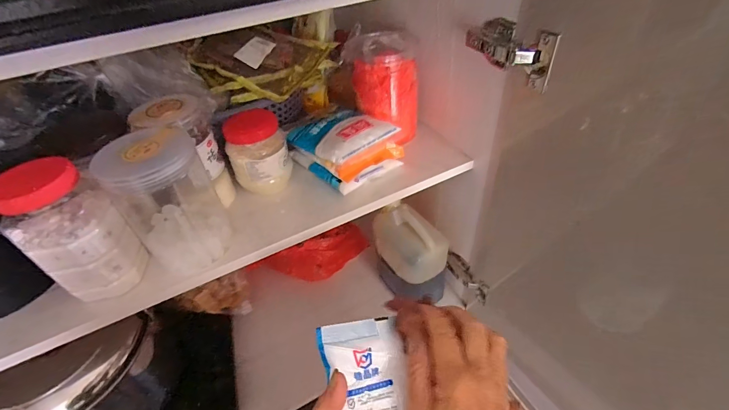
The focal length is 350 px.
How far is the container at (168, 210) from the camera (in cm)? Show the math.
Opposite edges: (125, 135), (219, 258)
Actual size ≈ 18.2 cm
Size in the image = √((219 − 125)² + (258 − 135)²) = 155 px
Distance = focal length × actual size / size in the image = 350 × 18.2 / 155 = 41.1 cm
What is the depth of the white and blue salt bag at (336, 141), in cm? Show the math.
Opposite edges: (287, 140), (400, 129)
Actual size ≈ 16.6 cm
Size in the image = √((400 − 287)² + (140 − 129)²) = 114 px
Distance = focal length × actual size / size in the image = 350 × 16.6 / 114 = 51.0 cm
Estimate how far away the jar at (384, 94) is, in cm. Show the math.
Opposite edges: (396, 31), (396, 143)
Actual size ≈ 18.1 cm
Size in the image = 143 − 31 = 112 px
Distance = focal length × actual size / size in the image = 350 × 18.1 / 112 = 56.6 cm
